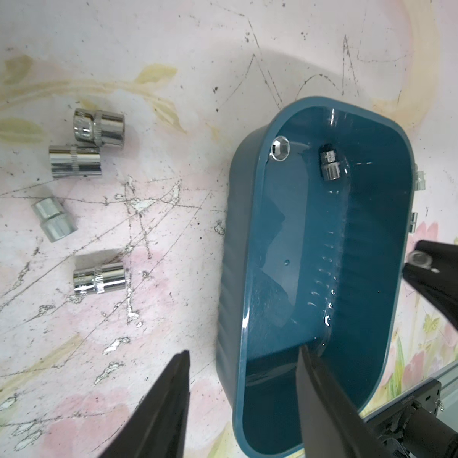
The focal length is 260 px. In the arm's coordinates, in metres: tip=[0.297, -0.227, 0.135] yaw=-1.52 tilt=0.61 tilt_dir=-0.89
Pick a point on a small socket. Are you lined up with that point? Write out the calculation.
Small socket: pixel (98, 126)
Going straight down, the gripper lands at: (168, 275)
Error right in the picture ≈ -0.040 m
Error up in the picture ≈ 0.096 m
Picture right, in the arm's axes = (cos(yaw), sin(yaw)) = (cos(-1.52), sin(-1.52)) = (0.051, -0.999)
Picture up, in the arm's axes = (-sin(yaw), cos(yaw)) = (0.999, 0.051)
Move = error right × picture right + error up × picture up = -0.040 × (0.051, -0.999) + 0.096 × (0.999, 0.051) = (0.094, 0.045) m
New position = tip + move = (0.297, -0.227) + (0.094, 0.045) = (0.391, -0.182) m
Distance to move = √(0.094² + 0.045²) = 0.104 m
Lined up (within 0.02 m)? 0.104 ≥ 0.02, so no
